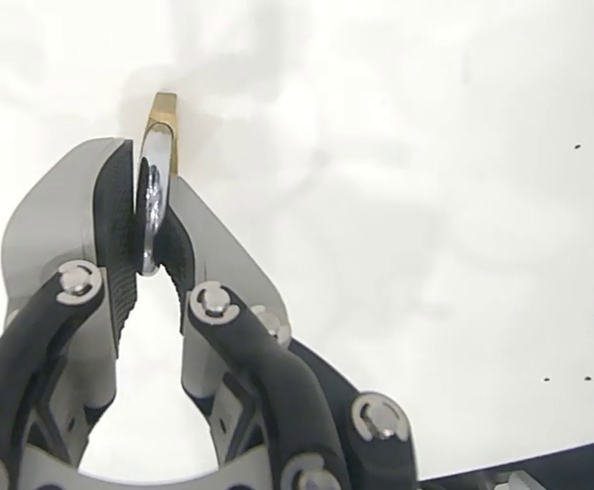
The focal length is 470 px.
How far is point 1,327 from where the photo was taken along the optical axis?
0.213 metres

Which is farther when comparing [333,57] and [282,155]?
[282,155]

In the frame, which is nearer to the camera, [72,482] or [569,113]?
[72,482]

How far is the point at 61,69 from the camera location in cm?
13.5

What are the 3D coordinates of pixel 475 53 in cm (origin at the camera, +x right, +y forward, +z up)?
(5.4, 15.6, 5.9)

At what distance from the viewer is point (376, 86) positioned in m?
0.158

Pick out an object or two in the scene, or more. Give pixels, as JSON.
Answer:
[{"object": "small brass padlock", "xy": [163, 127]}]

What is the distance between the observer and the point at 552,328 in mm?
250

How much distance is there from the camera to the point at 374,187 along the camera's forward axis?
0.185 metres

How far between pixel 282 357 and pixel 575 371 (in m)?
0.243

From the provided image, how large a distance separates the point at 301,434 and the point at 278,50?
11.3cm

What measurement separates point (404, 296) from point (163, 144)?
15.2 cm

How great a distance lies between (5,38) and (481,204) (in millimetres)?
180

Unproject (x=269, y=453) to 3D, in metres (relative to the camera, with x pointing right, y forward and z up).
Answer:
(-0.004, 0.074, -0.031)

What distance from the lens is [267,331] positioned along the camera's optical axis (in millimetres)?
79

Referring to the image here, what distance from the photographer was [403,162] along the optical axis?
17.9 cm

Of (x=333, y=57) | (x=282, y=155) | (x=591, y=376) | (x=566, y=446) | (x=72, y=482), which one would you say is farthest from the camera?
(x=566, y=446)

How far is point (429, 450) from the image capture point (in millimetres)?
317
